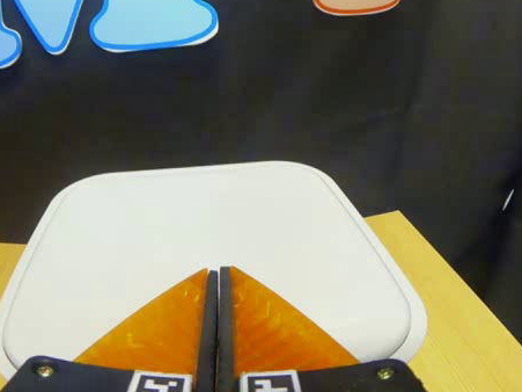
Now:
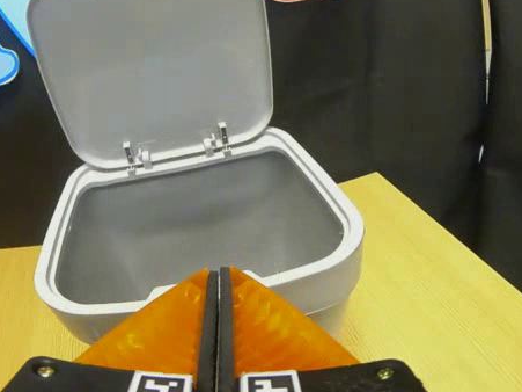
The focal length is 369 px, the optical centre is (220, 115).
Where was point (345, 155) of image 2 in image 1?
[369, 190]
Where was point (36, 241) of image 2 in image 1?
[20, 239]
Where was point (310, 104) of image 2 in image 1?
[342, 131]
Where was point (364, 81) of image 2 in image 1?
[401, 111]
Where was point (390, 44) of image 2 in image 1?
[436, 74]
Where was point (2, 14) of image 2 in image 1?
out of view
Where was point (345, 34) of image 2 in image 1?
[391, 57]
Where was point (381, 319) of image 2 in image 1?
hidden
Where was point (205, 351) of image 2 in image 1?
on the gripper
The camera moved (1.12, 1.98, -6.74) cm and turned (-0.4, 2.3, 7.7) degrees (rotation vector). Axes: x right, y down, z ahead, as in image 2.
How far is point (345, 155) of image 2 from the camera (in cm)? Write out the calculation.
In image 1: (369, 190)
Lens distortion: too large to triangulate
Estimated depth ≈ 69.5 cm
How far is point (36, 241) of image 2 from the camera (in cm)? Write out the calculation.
In image 1: (20, 239)
Lens distortion: too large to triangulate
Estimated depth ≈ 61.5 cm
